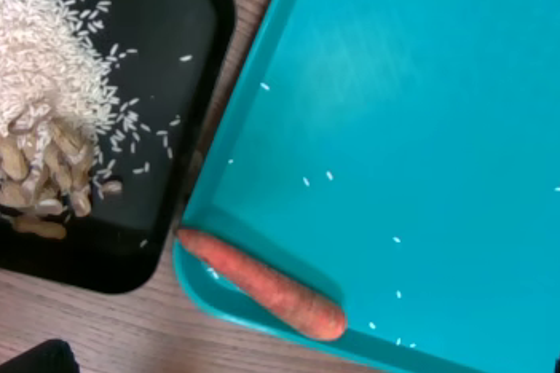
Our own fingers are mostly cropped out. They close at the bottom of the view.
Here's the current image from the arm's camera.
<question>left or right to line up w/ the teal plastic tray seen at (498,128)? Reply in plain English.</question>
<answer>The answer is right.</answer>
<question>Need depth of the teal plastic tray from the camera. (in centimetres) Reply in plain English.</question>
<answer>34.7 cm from the camera.</answer>
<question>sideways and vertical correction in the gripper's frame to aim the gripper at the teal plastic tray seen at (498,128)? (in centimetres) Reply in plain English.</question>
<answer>The gripper should go 12.1 cm right and 4.5 cm down.</answer>
